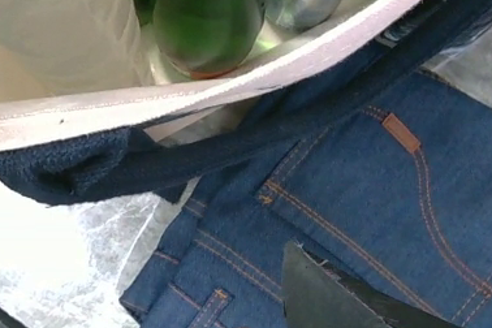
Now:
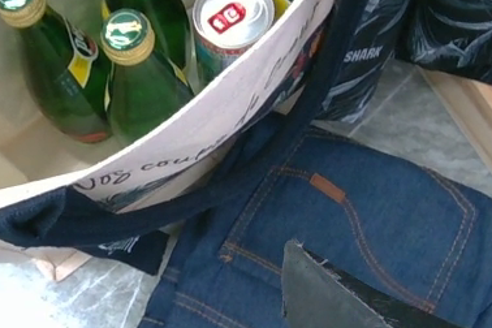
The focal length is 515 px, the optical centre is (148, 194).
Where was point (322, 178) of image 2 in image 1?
[397, 121]
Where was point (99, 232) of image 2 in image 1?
[145, 177]
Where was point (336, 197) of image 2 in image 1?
[409, 146]
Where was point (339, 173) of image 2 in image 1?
[418, 118]
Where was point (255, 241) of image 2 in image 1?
[304, 184]
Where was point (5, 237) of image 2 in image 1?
[24, 190]
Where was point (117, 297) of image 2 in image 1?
[126, 221]
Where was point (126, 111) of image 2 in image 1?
[183, 0]
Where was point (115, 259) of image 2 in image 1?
hidden
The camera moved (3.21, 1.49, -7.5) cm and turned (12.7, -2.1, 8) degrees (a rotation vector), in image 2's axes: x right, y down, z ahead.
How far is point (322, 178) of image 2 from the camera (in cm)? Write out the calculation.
Same point in image 1: (397, 121)
Lens distortion: small
Without the rotation = (397, 121) rotated by (-12.7, 2.1, -8) degrees = (412, 200)
Disparity in x = 412 - 322 = 90 px
Pixels from centre = 412 - 148 = 264 px
Depth = (focal length * move right - pixels from centre * move ahead) / disparity = (515 * 3.21 - 264 * (-7.5)) / 90 = (1653.15 - (-1980)) / 90 = 3633.15 / 90 = 40.4 cm
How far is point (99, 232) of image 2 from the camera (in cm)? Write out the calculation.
Same point in image 1: (145, 177)
Lens distortion: small
Without the rotation = (145, 177) rotated by (-12.7, 2.1, -8) degrees = (170, 291)
Disparity in x = 170 - 99 = 71 px
Pixels from centre = 170 - 148 = 22 px
Depth = (focal length * move right - pixels from centre * move ahead) / disparity = (515 * 3.21 - 22 * (-7.5)) / 71 = (1653.15 - (-165)) / 71 = 1818.15 / 71 = 25.6 cm
